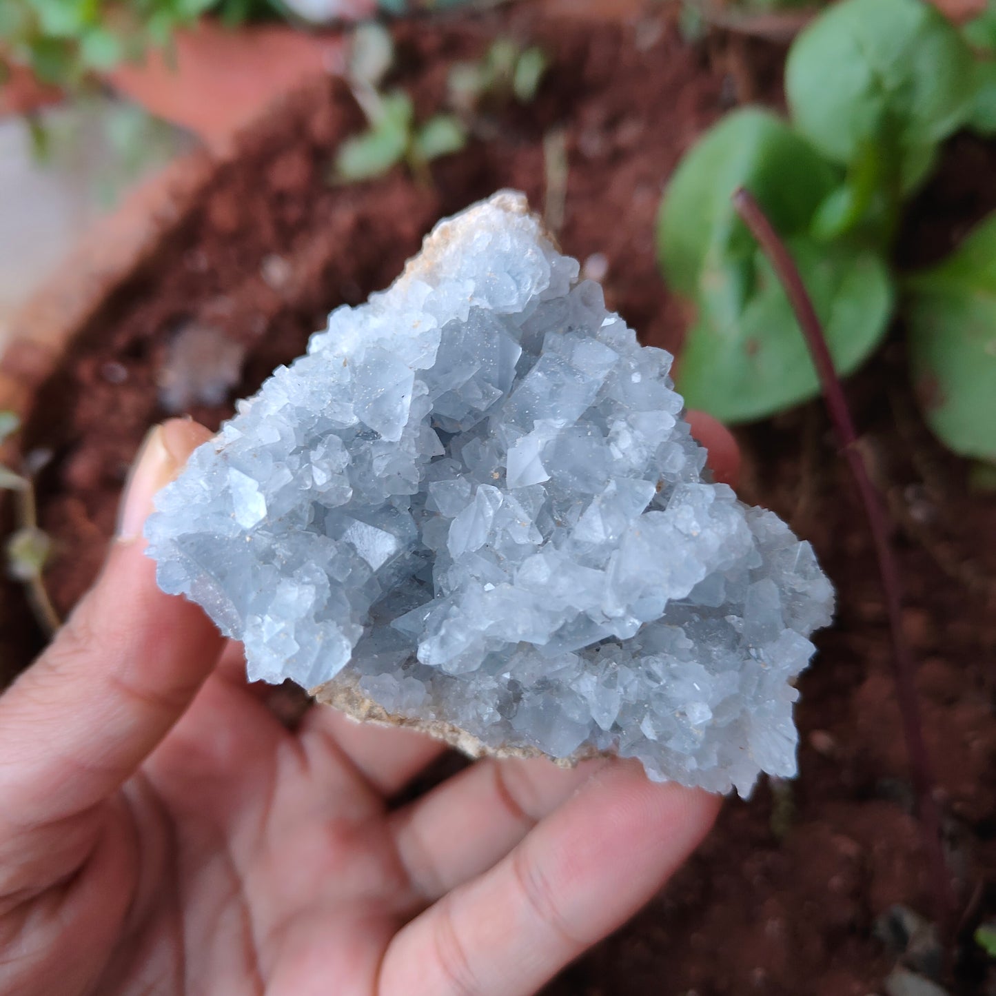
width check, the raw crystal specimen @ x=500, y=525 vs 3 inches: is it wider
(yes/no) yes
